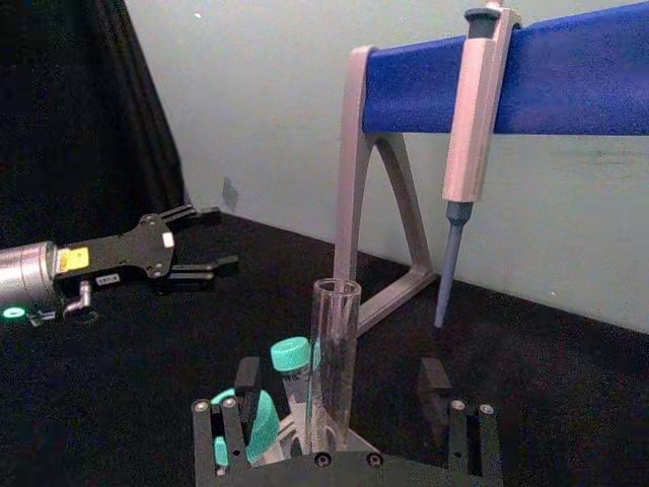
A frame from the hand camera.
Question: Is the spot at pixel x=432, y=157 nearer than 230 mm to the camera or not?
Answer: no

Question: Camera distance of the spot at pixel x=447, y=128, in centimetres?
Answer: From the viewpoint of this photo, the spot at pixel x=447, y=128 is 29.7 cm away.

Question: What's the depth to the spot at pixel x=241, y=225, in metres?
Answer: The camera sees the spot at pixel x=241, y=225 at a depth of 0.789 m.

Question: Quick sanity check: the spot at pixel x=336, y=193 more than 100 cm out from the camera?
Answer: no

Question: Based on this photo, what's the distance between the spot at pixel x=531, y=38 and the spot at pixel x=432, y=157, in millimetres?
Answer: The distance from the spot at pixel x=531, y=38 to the spot at pixel x=432, y=157 is 215 mm.

